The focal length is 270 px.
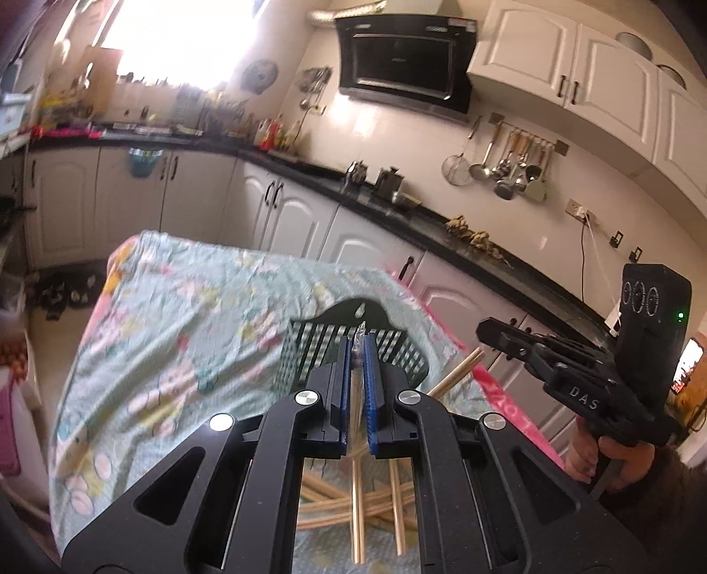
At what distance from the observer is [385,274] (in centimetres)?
88.1

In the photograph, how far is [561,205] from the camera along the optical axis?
985 millimetres

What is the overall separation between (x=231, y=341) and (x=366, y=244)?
0.689m

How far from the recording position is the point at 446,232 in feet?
3.665

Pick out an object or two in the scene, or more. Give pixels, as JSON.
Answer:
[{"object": "chopstick", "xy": [455, 371]}]

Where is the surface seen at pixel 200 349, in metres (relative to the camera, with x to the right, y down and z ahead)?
(-0.224, 0.101, 0.348)

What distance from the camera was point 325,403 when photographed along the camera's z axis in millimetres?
78

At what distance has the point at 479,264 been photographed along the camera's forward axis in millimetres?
771

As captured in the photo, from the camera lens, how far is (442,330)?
667mm

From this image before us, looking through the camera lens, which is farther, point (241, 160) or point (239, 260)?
point (241, 160)

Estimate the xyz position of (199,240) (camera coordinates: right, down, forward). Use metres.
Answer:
(-0.957, -0.253, 1.497)

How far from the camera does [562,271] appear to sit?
1035 mm

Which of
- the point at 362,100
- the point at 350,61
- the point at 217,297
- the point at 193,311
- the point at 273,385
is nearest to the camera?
the point at 273,385

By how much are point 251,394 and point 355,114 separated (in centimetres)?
175.6

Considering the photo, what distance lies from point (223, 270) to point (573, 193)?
1.451m

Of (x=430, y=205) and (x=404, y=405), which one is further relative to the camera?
(x=430, y=205)

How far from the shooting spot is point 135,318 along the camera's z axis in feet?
1.076

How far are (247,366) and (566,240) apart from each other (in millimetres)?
1377
